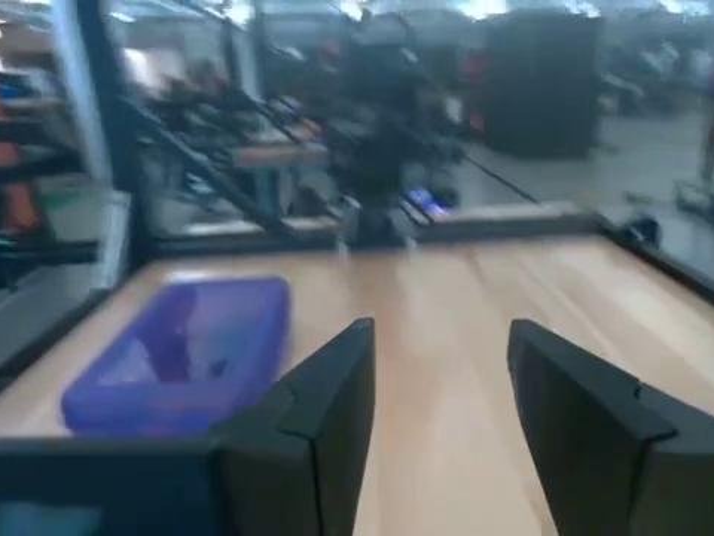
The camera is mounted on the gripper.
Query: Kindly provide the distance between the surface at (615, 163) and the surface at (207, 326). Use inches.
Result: 182.3
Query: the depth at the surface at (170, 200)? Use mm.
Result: 799
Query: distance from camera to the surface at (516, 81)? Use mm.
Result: 4258
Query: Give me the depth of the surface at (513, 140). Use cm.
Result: 442.8
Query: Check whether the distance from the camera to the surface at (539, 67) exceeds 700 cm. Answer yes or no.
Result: no
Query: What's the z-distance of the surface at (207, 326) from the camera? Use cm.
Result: 49.0
